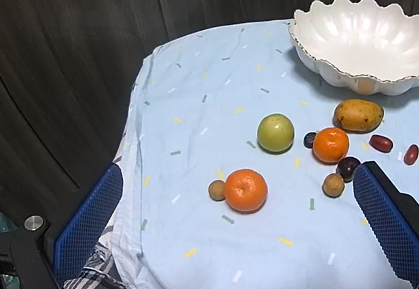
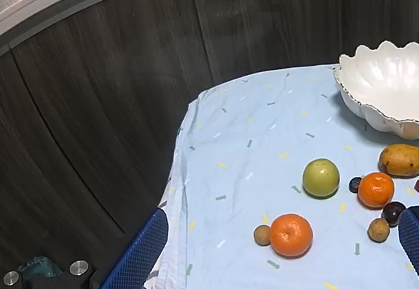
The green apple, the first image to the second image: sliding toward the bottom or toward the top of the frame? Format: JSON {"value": "toward the bottom"}
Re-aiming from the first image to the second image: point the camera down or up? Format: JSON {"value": "up"}
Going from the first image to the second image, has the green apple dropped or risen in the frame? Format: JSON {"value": "dropped"}
